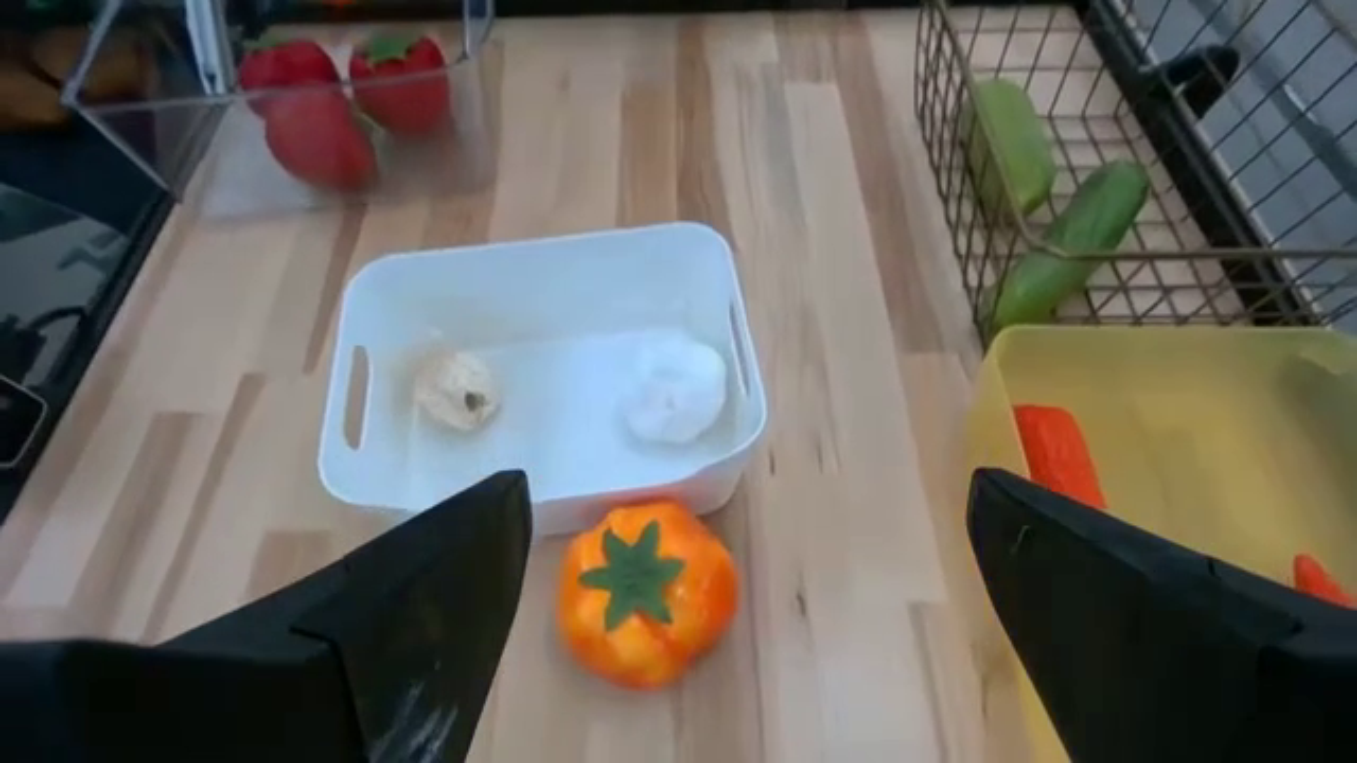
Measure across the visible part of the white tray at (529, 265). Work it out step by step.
Actual size ≈ 15.9 cm
Edges: (521, 242), (554, 534)
Apparent size = √((554 - 521)² + (534 - 242)²) = 294 px
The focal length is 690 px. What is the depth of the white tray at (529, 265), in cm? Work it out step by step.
Distance from the camera = focal length × actual size / apparent size = 690 × 15.9 / 294 = 37.3 cm
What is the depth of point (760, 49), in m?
0.583
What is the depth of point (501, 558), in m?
0.093
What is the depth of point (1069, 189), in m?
0.490
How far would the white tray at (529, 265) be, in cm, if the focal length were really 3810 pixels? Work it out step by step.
Distance from the camera = focal length × actual size / apparent size = 3810 × 15.9 / 294 = 206.1 cm
